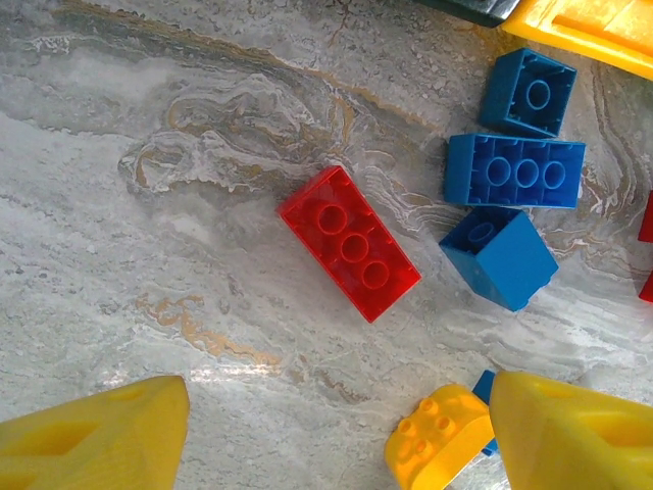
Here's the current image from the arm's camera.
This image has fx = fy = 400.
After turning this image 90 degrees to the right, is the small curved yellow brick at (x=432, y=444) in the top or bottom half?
Bottom
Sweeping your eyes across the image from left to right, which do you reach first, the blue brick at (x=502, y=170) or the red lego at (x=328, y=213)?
The red lego
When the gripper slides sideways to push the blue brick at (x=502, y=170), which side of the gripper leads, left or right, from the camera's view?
Right
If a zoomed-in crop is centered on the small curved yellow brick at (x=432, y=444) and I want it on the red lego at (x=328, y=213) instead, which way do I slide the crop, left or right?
Left
